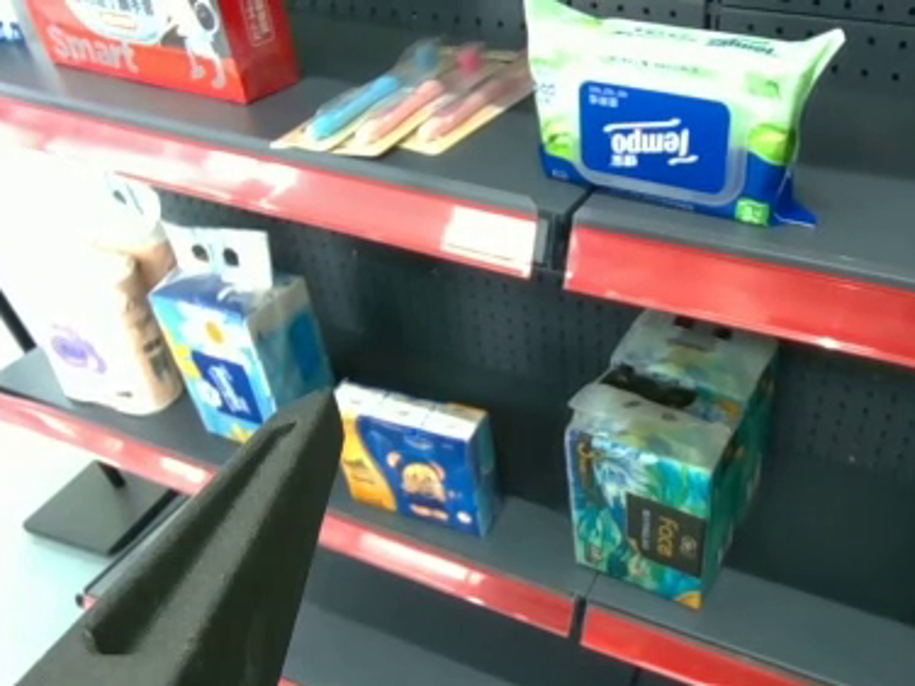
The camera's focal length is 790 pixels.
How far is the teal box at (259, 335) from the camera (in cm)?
80.7
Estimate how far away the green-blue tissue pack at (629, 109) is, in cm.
47.3
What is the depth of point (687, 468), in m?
0.607
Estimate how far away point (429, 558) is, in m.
0.762
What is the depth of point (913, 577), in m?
0.746
